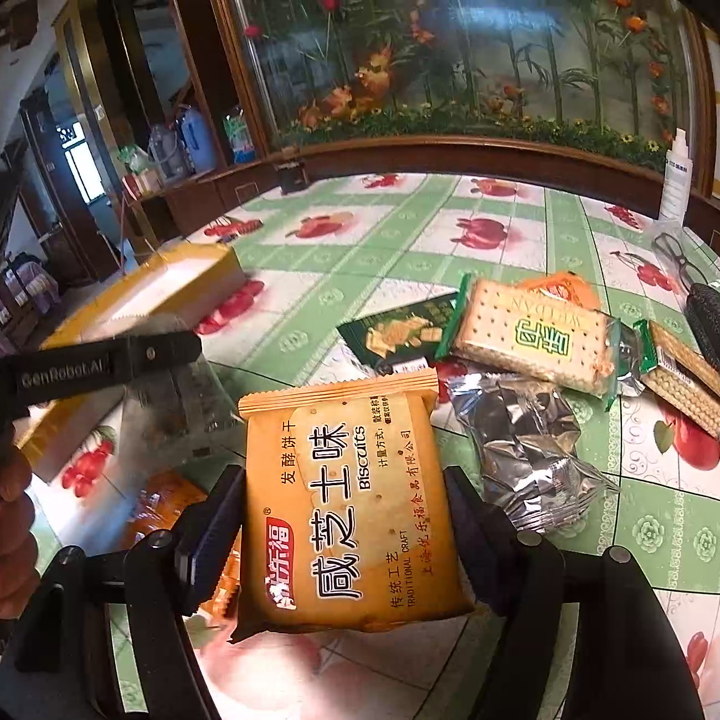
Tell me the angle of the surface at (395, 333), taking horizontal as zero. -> 2 deg.
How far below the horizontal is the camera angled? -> 43 deg.
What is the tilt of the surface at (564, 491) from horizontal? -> 38 deg.
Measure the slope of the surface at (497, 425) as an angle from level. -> 11 deg.
